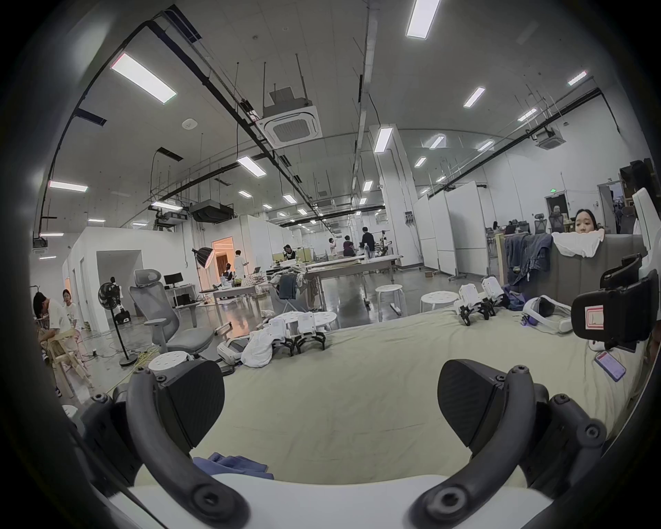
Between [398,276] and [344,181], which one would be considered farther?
[344,181]

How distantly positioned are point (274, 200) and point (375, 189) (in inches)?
162.79

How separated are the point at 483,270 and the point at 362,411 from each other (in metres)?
3.593

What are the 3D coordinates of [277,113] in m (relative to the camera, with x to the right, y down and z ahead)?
(-0.852, -2.412, 2.431)

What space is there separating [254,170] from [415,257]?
17.453 ft

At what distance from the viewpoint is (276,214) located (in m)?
7.632

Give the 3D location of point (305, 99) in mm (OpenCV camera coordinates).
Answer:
(-426, -2722, 2441)

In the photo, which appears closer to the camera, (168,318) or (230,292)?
(168,318)

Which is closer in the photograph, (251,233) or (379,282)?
(379,282)

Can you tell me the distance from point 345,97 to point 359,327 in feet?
18.915

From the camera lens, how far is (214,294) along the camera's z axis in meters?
2.549

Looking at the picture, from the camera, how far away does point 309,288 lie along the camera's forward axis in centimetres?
269.4

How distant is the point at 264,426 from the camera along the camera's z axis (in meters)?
0.411

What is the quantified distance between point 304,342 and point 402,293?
4.430ft

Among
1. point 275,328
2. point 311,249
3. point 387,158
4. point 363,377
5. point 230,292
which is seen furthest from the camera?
point 311,249

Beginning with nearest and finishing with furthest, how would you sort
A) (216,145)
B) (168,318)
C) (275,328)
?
(275,328) → (168,318) → (216,145)

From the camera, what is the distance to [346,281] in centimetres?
594.5

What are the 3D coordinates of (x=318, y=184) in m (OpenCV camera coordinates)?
(-0.546, -3.429, 7.894)

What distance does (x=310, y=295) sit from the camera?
271.6 centimetres

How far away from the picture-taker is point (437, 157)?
6.642m

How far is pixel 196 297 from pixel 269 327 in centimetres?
695.4

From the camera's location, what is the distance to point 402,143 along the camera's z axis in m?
6.017

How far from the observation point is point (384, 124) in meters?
5.452
